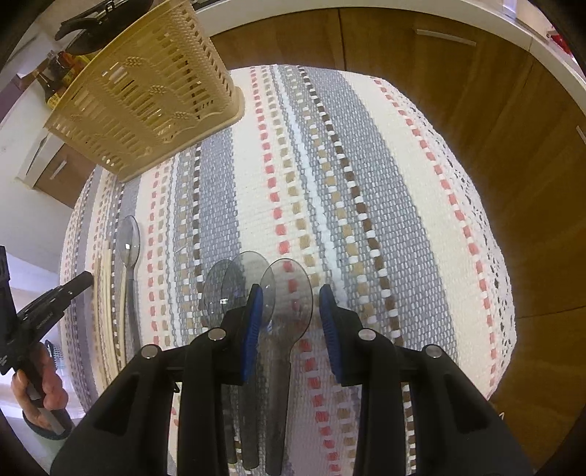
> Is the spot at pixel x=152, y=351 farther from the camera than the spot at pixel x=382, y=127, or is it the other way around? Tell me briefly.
Farther: the spot at pixel x=382, y=127
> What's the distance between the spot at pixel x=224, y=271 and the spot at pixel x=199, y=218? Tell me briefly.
Best guess: 5.2 cm.
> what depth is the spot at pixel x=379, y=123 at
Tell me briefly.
15.9 cm or so.
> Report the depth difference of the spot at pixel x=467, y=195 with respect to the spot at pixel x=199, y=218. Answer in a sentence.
I'd say -4.7 cm.
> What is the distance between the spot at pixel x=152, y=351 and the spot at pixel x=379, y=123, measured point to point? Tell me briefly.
Around 20.8 cm.
